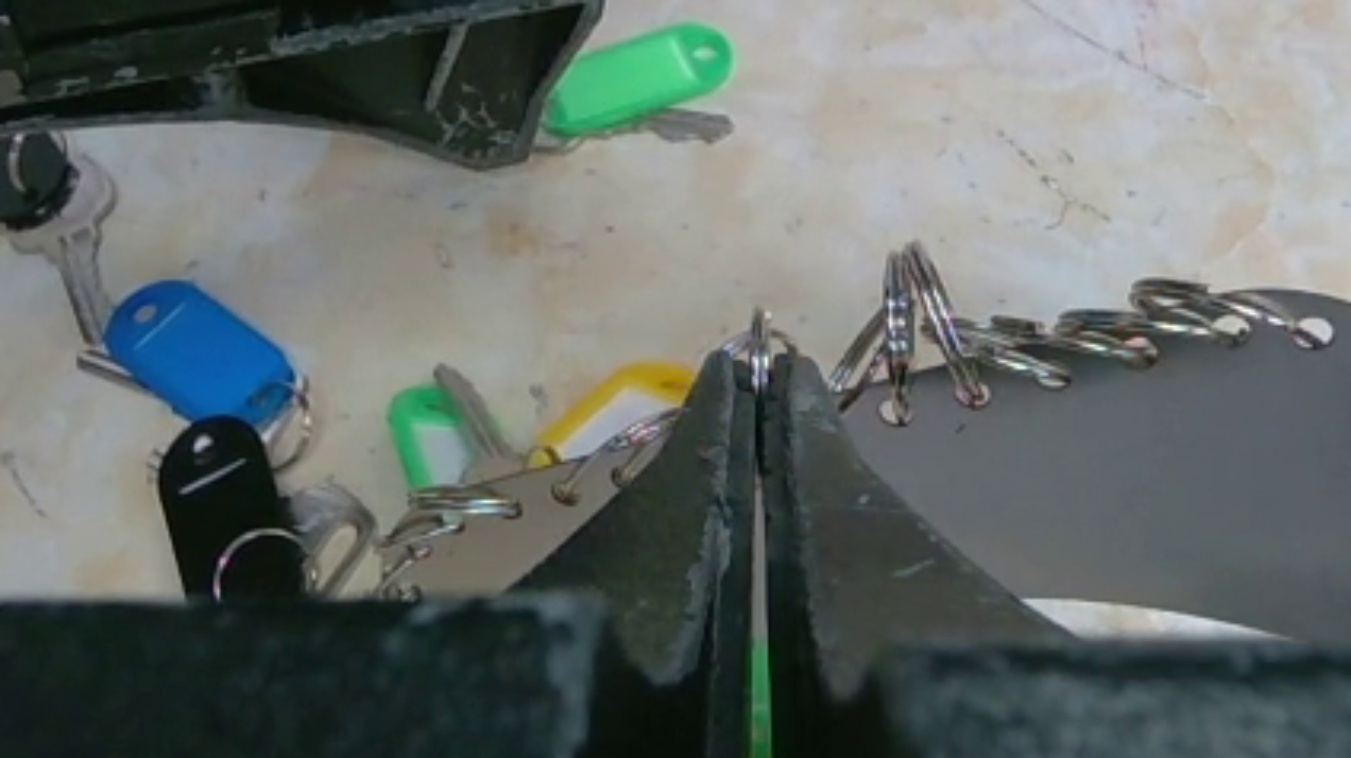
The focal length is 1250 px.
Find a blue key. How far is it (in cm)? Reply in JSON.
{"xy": [186, 348], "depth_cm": 26.0}
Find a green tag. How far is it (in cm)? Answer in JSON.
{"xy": [619, 84], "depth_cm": 28.9}
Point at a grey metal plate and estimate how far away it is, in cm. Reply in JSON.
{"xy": [1247, 485], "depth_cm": 22.4}
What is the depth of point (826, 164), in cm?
27.8
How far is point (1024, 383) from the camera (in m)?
0.232
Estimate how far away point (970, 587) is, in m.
0.083
